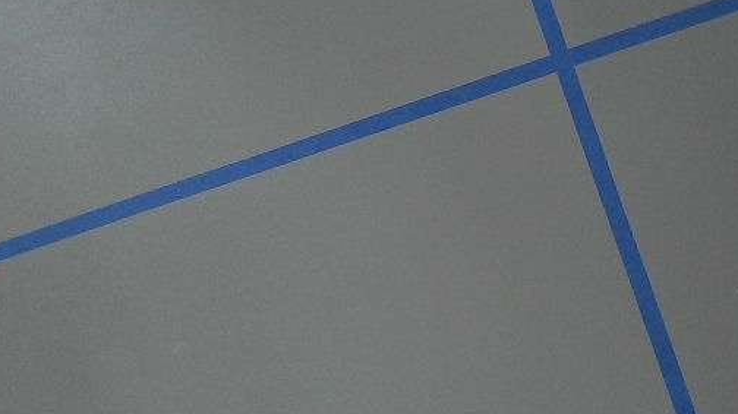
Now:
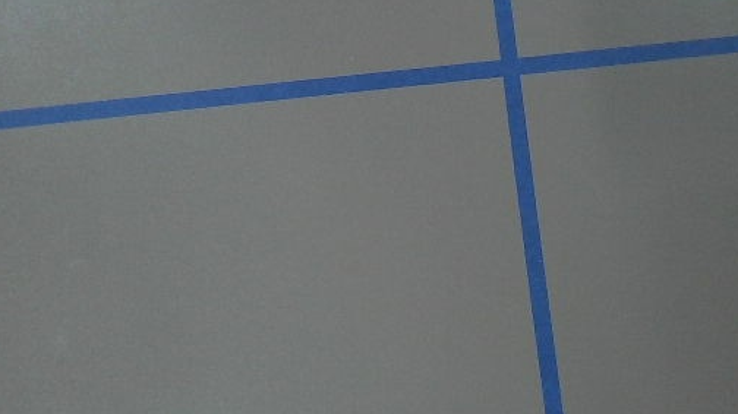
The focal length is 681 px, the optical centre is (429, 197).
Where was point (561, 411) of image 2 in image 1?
[689, 400]
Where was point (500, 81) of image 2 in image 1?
[554, 77]
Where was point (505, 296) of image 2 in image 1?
[607, 295]
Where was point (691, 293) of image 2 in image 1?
out of view
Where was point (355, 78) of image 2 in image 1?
[407, 107]
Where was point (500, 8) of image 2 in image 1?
[538, 1]
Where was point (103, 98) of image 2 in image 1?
[168, 182]
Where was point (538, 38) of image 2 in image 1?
[584, 24]
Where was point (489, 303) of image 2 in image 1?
[592, 305]
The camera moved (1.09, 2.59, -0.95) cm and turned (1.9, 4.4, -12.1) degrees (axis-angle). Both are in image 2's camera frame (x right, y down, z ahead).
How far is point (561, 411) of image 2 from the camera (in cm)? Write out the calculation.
In image 1: (689, 400)
Lens distortion: small
With the camera's turn undone = (689, 400) rotated by (-1.9, -4.4, 12.1) degrees = (584, 464)
Shift in y = 464 - 411 = 53 px
Pixels from centre = 464 - 197 = 267 px
Depth = (focal length · move down - pixels from centre · move ahead) / shift = (681 · 2.59 - 267 · (-0.95)) / 53 = (1763.79 - (-253.65)) / 53 = 2017.44 / 53 = 38.1 cm
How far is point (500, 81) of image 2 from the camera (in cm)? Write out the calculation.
In image 1: (554, 77)
Lens distortion: small
With the camera's turn undone = (554, 77) rotated by (-1.9, -4.4, 12.1) degrees = (520, 124)
Shift in y = 124 - 81 = 43 px
Pixels from centre = 124 - 197 = -73 px
Depth = (focal length · move down - pixels from centre · move ahead) / shift = (681 · 2.59 - (-73) · (-0.95)) / 43 = (1763.79 - 69.35) / 43 = 1694.44 / 43 = 39.4 cm
